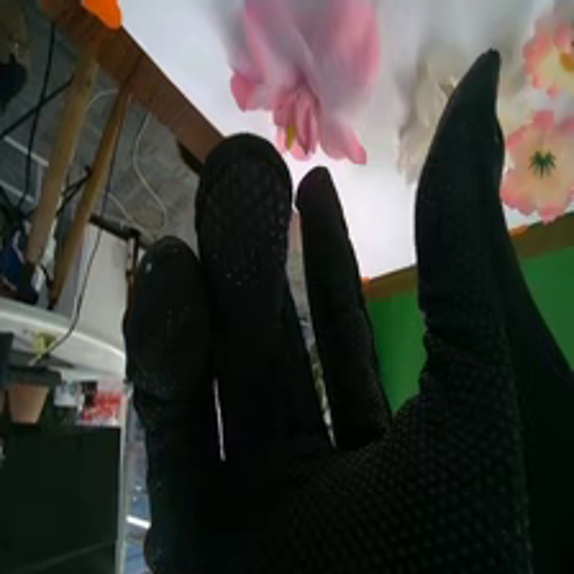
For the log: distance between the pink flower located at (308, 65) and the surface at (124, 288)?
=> 211.1 cm
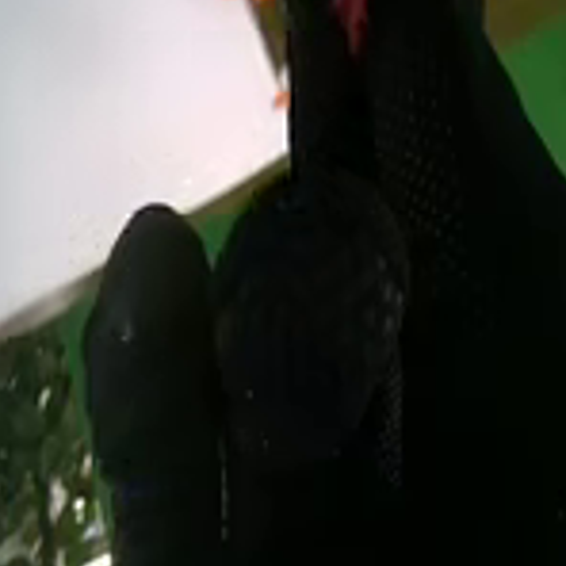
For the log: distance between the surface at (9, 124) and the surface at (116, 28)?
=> 5.6 cm
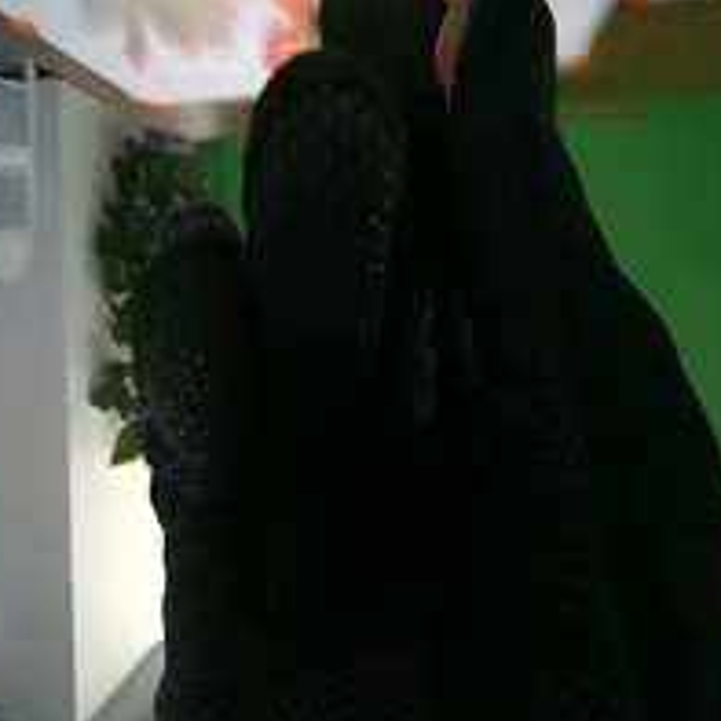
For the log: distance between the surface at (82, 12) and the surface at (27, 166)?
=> 270.6 cm
